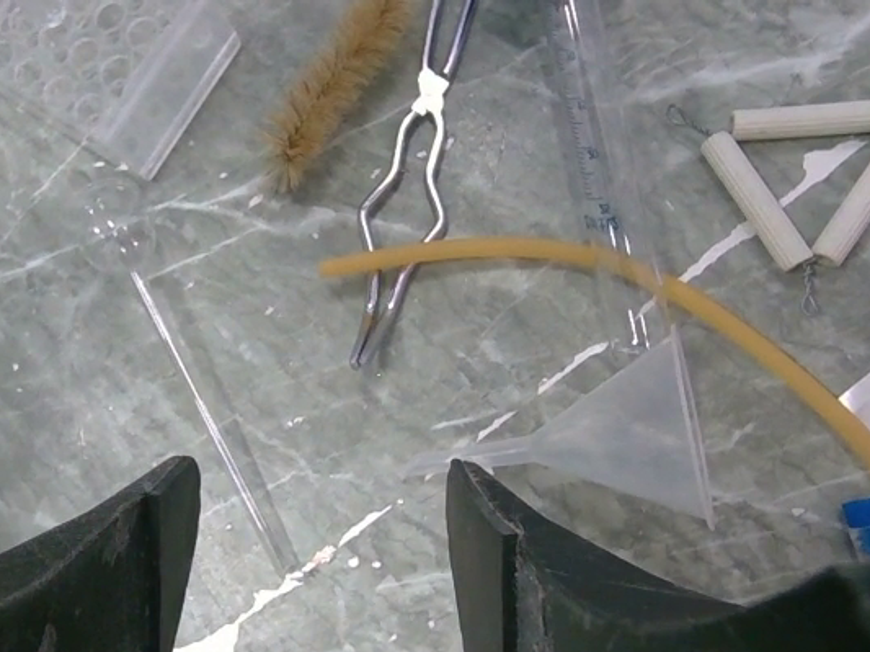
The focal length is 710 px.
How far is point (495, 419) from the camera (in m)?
0.263
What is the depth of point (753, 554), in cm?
23.7
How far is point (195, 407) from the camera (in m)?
0.292
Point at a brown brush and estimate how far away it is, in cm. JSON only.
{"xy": [343, 69], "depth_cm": 28.3}
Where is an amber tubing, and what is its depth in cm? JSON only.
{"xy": [536, 249], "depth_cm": 26.4}
